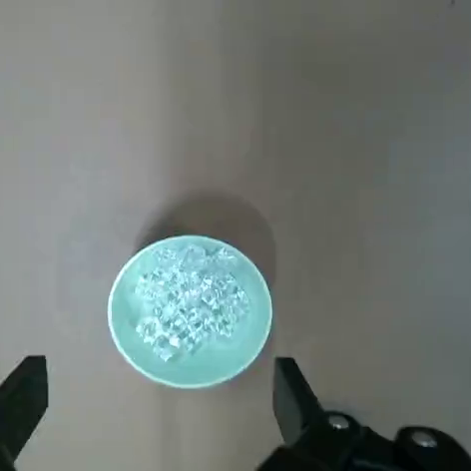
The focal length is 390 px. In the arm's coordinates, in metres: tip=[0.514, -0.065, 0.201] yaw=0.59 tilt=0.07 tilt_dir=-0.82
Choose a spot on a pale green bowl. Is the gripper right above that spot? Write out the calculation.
Pale green bowl: at (220, 360)
Going straight down, the gripper lands at: (175, 253)
Gap right in the picture ≈ 0.039 m
Gap up in the picture ≈ -0.096 m
Picture right, in the arm's axes = (cos(yaw), sin(yaw)) = (cos(0.59), sin(0.59)) = (0.831, 0.556)
Picture up, in the arm's axes = (-sin(yaw), cos(yaw)) = (-0.556, 0.831)
Move = gap right × picture right + gap up × picture up = 0.039 × (0.831, 0.556) + (-0.096) × (-0.556, 0.831) = (0.086, -0.058) m
Goal = tip + move = (0.514, -0.065) + (0.086, -0.058) = (0.600, -0.123) m
Distance to move = √(0.086² + (-0.058)²) = 0.104 m
Lined up (within 0.02 m)? 0.104 ≥ 0.02, so no
